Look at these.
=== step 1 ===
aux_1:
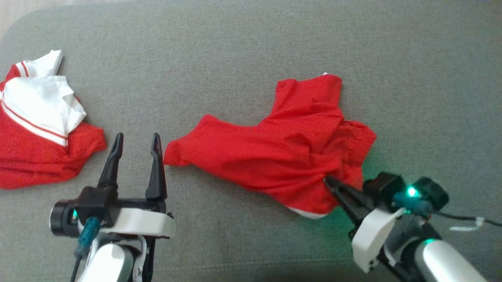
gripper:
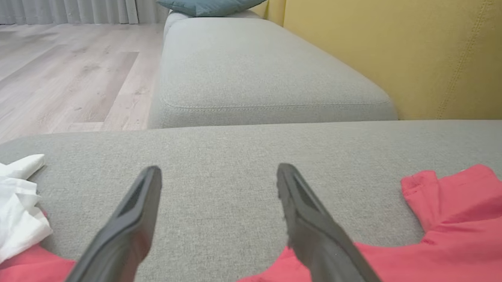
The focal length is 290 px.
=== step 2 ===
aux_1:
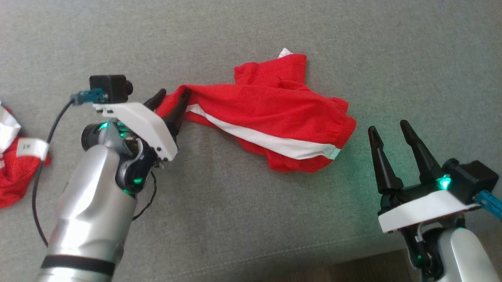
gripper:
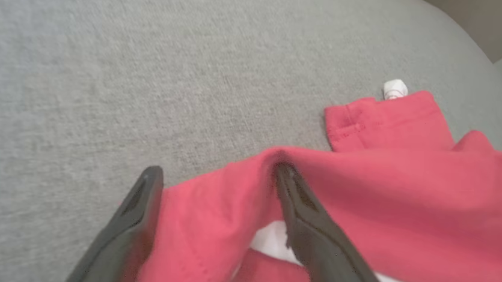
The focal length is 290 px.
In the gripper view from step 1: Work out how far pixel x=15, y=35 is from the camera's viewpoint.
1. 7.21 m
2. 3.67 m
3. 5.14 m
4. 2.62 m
4.
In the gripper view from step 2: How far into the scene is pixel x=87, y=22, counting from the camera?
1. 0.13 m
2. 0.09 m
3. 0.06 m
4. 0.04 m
1.
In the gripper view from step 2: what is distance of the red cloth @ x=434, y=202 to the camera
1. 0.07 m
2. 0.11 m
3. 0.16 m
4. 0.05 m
2.
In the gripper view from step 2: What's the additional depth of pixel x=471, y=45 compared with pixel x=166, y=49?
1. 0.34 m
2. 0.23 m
1.
